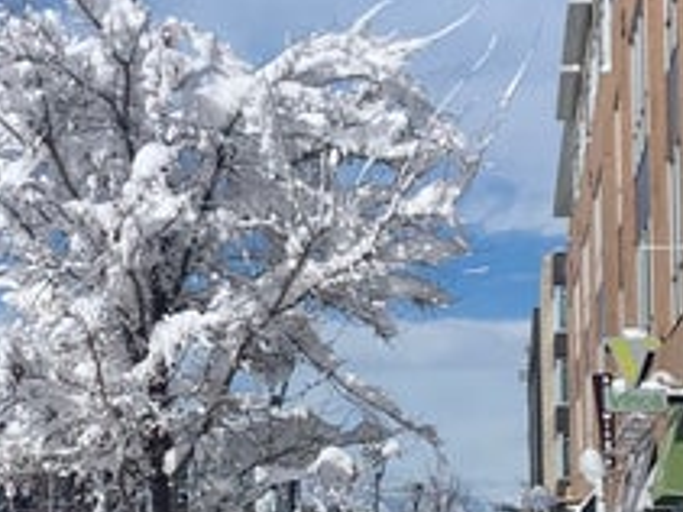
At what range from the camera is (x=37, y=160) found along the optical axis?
11.7 meters

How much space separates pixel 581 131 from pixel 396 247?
56.5m

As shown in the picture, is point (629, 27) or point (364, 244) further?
point (629, 27)

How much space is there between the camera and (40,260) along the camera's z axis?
12019 millimetres

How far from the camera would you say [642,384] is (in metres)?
30.1

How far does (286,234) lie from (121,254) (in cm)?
98

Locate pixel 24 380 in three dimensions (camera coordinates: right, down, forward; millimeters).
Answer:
(-1732, 680, 11841)

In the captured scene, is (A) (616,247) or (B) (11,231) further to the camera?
(A) (616,247)

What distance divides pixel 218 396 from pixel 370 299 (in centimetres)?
106

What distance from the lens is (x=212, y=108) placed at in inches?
458

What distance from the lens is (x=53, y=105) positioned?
38.7ft

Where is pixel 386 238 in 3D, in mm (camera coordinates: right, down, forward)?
(247, -97, 11877)

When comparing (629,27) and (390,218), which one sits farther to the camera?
(629,27)

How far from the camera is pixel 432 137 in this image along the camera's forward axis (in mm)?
12127

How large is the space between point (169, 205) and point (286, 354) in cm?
182

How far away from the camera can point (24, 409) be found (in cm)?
1215

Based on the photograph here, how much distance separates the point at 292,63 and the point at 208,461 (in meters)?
2.56

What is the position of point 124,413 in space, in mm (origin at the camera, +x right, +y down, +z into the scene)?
(-1166, 844, 11666)

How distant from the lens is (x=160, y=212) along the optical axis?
1095 cm

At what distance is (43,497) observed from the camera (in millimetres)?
21954

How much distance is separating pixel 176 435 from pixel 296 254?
1.30 meters
